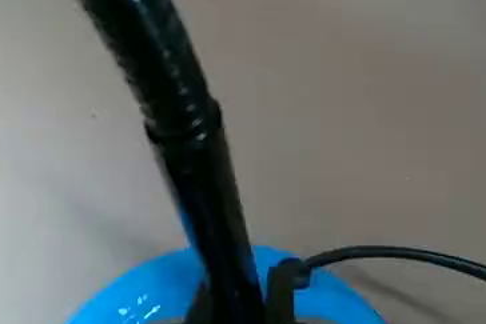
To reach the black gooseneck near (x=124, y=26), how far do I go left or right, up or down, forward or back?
1.0cm to the left, 7.5cm up and 8.6cm back

